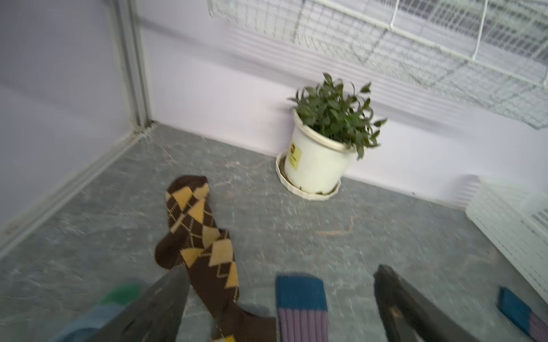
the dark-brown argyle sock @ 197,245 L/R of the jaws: left
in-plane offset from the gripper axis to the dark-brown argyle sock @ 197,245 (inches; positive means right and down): (-5, +5)
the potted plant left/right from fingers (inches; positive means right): +4
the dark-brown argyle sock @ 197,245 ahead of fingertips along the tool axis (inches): 6
